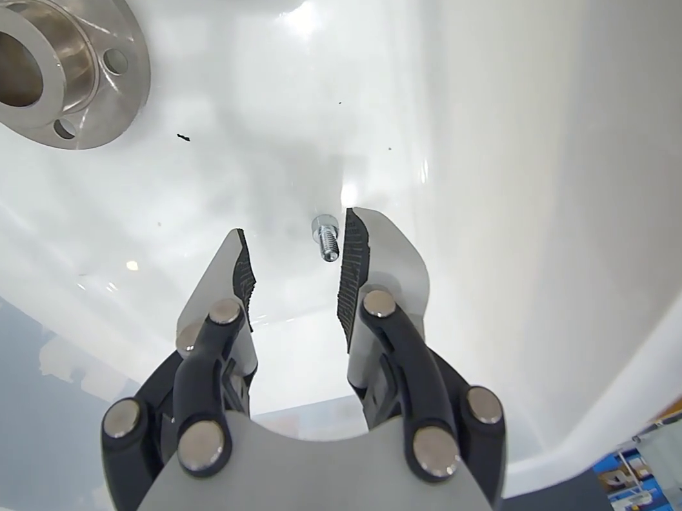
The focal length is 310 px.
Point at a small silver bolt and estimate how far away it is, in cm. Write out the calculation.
Pixel: (324, 239)
Endpoints: (325, 214), (325, 260)
Size in pixels = 260 - 214 = 46 px
Real size ≈ 2.1 cm
Depth = focal length × real size / size in pixels = 310 × 2.1 / 46 = 14.2 cm
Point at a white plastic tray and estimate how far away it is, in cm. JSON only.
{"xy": [505, 164], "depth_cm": 13.2}
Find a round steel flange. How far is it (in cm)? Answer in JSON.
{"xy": [47, 41], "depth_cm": 7.0}
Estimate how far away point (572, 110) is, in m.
0.115
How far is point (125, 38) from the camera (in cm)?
8.5
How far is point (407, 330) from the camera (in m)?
0.080
